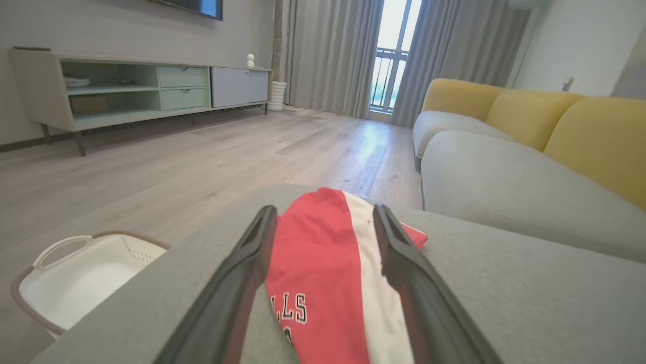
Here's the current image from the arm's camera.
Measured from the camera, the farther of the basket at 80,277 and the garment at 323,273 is the basket.
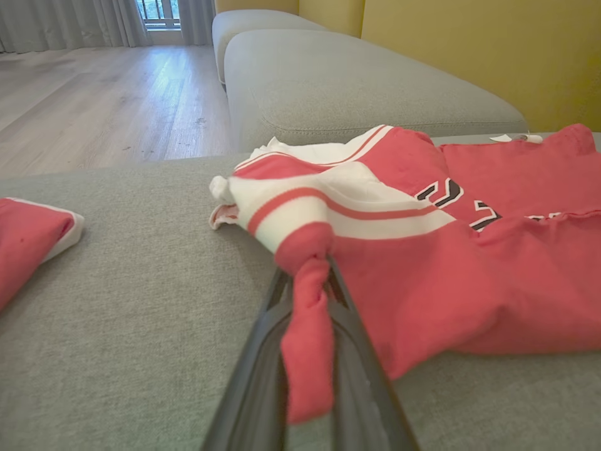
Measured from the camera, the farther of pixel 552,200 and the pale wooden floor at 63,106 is the pale wooden floor at 63,106.
